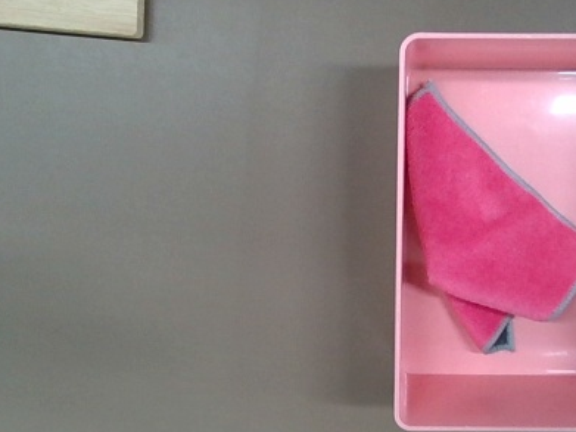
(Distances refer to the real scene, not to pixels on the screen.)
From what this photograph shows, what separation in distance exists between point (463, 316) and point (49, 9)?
478 mm

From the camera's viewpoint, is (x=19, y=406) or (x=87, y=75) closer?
(x=87, y=75)

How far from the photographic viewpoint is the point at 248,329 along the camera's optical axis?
0.579 metres

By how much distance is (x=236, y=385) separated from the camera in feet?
1.928

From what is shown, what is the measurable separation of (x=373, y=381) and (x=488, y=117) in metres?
0.284

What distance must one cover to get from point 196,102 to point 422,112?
21.1 centimetres

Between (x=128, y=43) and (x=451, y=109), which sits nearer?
(x=451, y=109)

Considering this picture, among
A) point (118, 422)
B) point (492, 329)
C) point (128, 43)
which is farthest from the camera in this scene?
point (118, 422)

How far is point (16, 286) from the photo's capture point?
610mm

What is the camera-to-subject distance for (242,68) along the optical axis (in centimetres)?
55.0

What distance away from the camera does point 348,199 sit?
1.810 feet

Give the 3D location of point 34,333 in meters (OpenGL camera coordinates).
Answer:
(-0.258, -0.122, -0.613)

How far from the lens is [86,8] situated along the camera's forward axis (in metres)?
0.555

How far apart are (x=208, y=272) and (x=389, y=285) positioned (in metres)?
0.180

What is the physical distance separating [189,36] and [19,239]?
26.3cm

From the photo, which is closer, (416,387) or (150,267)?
(416,387)

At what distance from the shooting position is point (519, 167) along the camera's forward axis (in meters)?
0.525

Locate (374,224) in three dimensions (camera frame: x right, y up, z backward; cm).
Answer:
(8.5, -0.9, -55.1)

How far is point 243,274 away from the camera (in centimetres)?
57.4

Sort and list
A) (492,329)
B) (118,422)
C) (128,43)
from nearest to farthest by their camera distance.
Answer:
(492,329), (128,43), (118,422)

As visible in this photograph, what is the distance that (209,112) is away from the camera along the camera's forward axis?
559 mm

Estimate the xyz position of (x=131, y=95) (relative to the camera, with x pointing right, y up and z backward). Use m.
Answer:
(-0.145, 0.113, -0.568)

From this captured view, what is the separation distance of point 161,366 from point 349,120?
0.314 m
